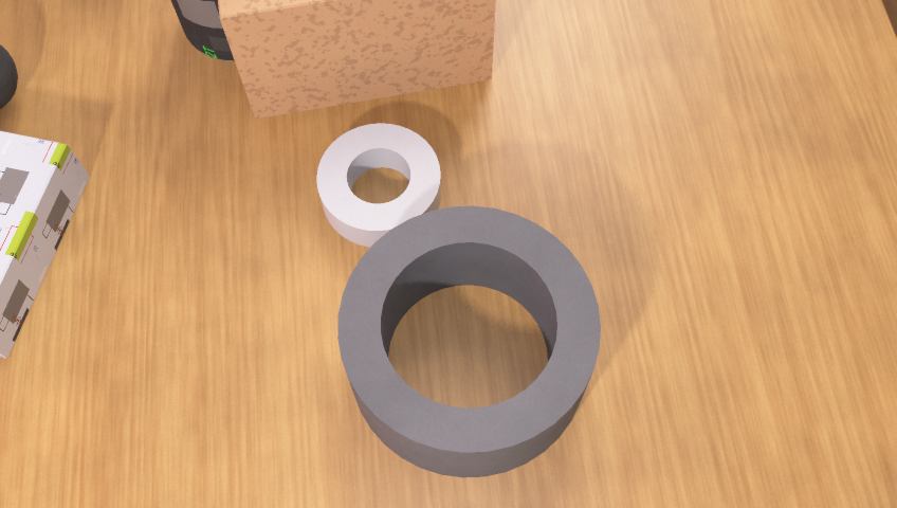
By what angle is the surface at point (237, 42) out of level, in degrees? 90 degrees.
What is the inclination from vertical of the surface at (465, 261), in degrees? 0 degrees.
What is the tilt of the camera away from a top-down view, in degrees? 25 degrees.
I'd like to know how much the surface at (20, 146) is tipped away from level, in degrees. 0 degrees.
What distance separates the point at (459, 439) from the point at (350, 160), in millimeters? 162 mm.
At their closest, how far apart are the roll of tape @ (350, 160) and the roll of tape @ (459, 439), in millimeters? 12 mm.
